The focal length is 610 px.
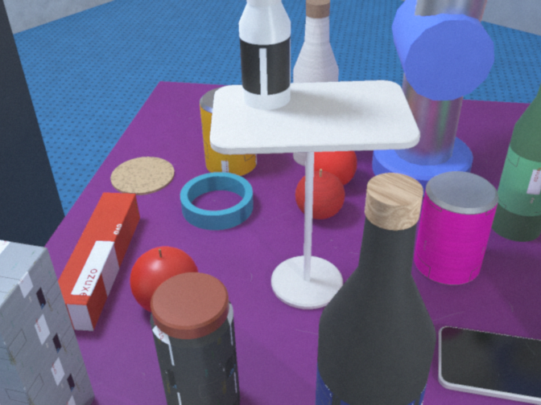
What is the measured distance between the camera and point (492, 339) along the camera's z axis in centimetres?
62.3

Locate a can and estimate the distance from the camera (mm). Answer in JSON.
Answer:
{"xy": [455, 227], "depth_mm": 641}

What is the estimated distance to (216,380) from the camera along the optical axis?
0.509 m

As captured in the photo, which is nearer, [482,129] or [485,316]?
[485,316]

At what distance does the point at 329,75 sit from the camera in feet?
2.640

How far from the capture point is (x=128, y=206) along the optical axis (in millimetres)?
755

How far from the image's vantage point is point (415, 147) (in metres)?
0.811

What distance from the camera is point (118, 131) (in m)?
2.483

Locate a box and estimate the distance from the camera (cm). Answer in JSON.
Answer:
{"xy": [2, 326], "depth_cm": 42.4}

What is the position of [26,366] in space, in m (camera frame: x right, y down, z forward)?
(-0.184, 0.124, 0.461)

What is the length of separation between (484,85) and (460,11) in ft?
7.150

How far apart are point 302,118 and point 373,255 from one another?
230 millimetres

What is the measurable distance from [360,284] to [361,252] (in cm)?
2.1

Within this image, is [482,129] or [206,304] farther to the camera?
[482,129]

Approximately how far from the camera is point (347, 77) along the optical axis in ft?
9.252

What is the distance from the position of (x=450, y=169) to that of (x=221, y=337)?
45.5 centimetres

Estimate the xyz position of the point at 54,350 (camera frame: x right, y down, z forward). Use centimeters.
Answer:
(-17.7, 12.1, 49.8)

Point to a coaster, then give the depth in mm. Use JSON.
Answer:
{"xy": [142, 175], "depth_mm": 871}

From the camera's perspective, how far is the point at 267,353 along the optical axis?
2.047ft

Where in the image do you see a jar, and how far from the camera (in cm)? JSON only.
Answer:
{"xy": [196, 341], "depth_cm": 47.5}

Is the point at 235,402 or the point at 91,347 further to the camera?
the point at 91,347
